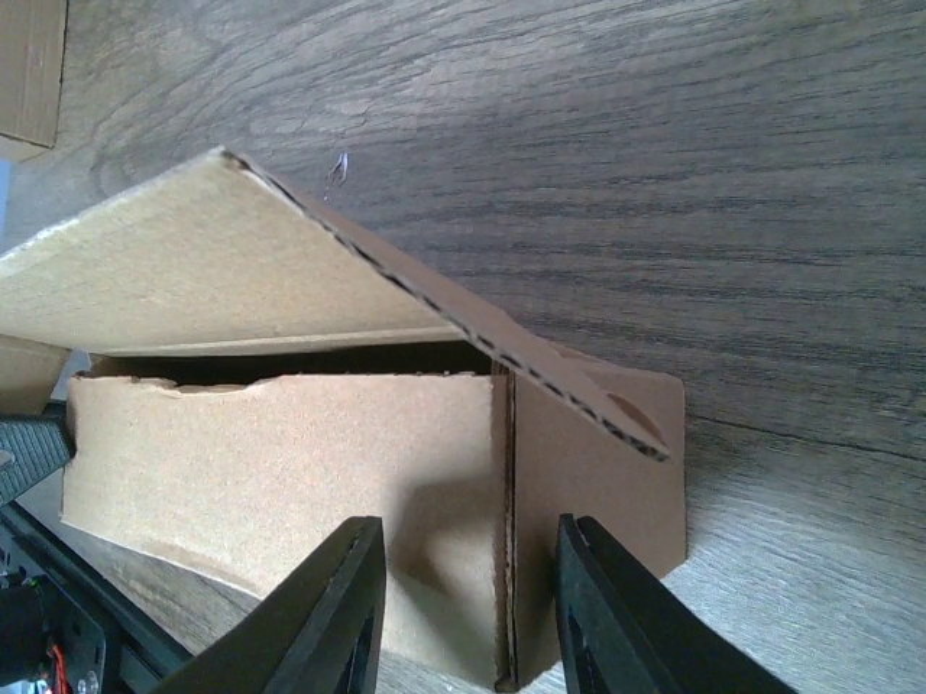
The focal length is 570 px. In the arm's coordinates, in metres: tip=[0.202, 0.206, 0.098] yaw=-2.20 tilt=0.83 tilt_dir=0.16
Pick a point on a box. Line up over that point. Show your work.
Box: at (294, 379)
Where the gripper would land: (469, 550)
Error right in the picture ≈ -0.038 m
Error up in the picture ≈ 0.030 m
Picture right, in the arm's axes = (cos(yaw), sin(yaw)) = (cos(-2.20), sin(-2.20)) = (-0.589, -0.808)
Picture up, in the arm's axes = (-sin(yaw), cos(yaw)) = (0.808, -0.589)
Move = error right × picture right + error up × picture up = -0.038 × (-0.589, -0.808) + 0.030 × (0.808, -0.589) = (0.047, 0.013) m
Goal = tip + move = (0.202, 0.206) + (0.047, 0.013) = (0.249, 0.219) m
Length of the move = √(0.047² + 0.013²) = 0.049 m
Lined up before the move (within 0.02 m)? 0.049 ≥ 0.02, so no
